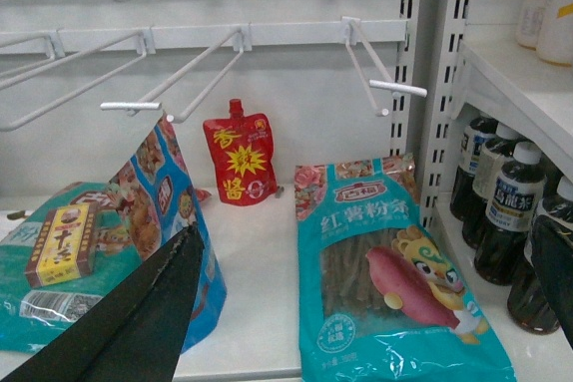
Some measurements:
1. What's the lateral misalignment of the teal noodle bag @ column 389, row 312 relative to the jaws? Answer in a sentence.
That's 5.8 cm right.
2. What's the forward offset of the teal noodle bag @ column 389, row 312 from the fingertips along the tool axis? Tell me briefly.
Still 19.8 cm.
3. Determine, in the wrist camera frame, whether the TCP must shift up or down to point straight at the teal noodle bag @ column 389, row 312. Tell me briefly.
Down, toward the teal noodle bag @ column 389, row 312.
